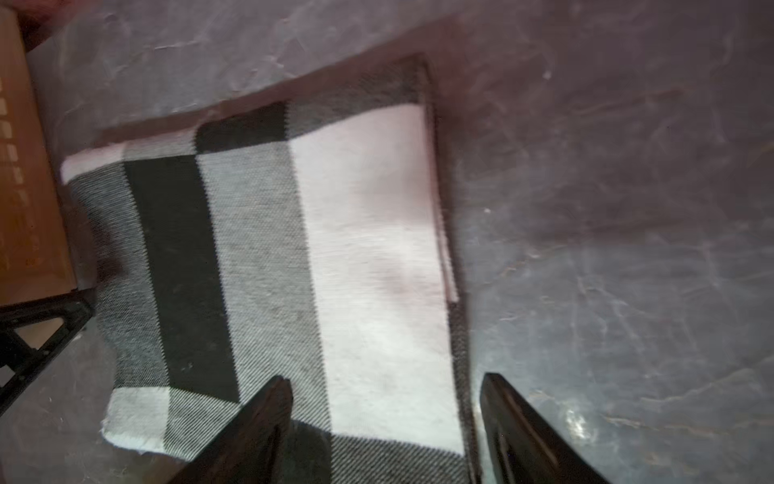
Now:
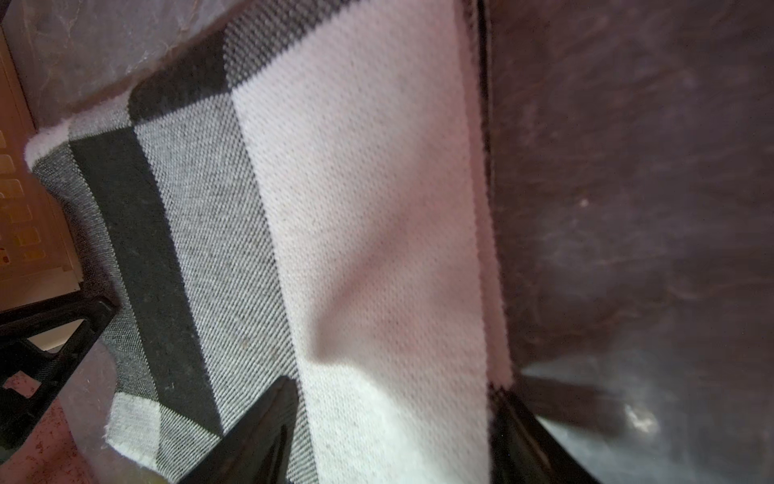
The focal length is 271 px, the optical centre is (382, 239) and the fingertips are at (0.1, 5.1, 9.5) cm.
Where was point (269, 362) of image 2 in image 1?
[293, 324]
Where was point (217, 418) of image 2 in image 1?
[234, 385]
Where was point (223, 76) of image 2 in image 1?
[284, 131]
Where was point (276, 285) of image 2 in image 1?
[306, 264]
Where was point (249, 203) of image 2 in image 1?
[289, 209]
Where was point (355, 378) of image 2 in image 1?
[361, 324]
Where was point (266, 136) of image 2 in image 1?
[311, 168]
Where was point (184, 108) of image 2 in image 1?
[250, 146]
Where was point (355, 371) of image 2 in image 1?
[359, 318]
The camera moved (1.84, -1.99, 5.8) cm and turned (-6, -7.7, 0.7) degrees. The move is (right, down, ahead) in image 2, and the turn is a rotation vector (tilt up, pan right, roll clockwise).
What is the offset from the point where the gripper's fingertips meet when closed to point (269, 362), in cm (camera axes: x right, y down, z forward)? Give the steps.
Match in image 1: (293, 324)
Lens distortion: small
Without the rotation = (293, 324) rotated by (6, 7.7, -0.7) degrees = (334, 292)
Disparity in y = 292 - 362 = -70 px
Pixels from centre = 292 - 239 = 53 px
Depth = (focal length * move down - pixels from centre * move ahead) / disparity = (271 * (-1.99) - 53 * 5.8) / (-70) = (-539.29 - 307.4) / (-70) = -846.69 / (-70) = 12.1 cm
Right of the camera: about -5.1 cm
Down from the camera: about 5.1 cm
From the fingertips = (right, down, depth) - fingertips = (-5.1, 5.1, 12.1) - (0.1, 5.1, 9.5) = (-5.2, 0.0, 2.6) cm
Would closing now pinch that exact spot? no
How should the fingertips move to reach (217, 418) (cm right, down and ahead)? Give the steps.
Match in image 1: (234, 385)
Lens distortion: small
Without the rotation = (234, 385) rotated by (6, 7.7, -0.7) degrees = (285, 344)
Disparity in y = 344 - 418 = -74 px
Pixels from centre = 344 - 239 = 105 px
Depth = (focal length * move down - pixels from centre * move ahead) / disparity = (271 * (-1.99) - 105 * 5.8) / (-74) = (-539.29 - 609) / (-74) = -1148.29 / (-74) = 15.5 cm
Right of the camera: about -9.5 cm
Down from the camera: about 9.5 cm
From the fingertips = (right, down, depth) - fingertips = (-9.5, 9.5, 15.5) - (0.1, 5.1, 9.5) = (-9.6, 4.4, 6.0) cm
Would closing now pinch that exact spot? no
